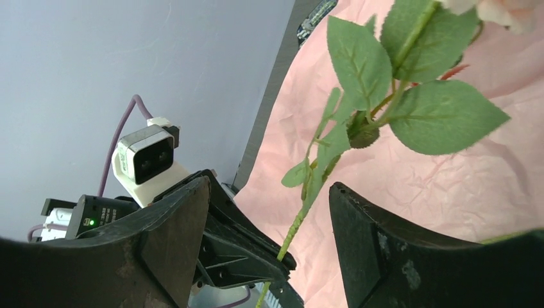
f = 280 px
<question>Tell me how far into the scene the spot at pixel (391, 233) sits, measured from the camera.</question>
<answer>3.1 inches.</answer>
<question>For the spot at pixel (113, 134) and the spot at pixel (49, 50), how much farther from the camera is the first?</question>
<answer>4.0 inches.</answer>
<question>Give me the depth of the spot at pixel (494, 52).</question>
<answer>10.4 inches.</answer>
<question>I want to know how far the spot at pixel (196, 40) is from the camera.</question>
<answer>29.8 inches.</answer>
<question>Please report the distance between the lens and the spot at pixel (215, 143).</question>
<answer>33.7 inches.</answer>
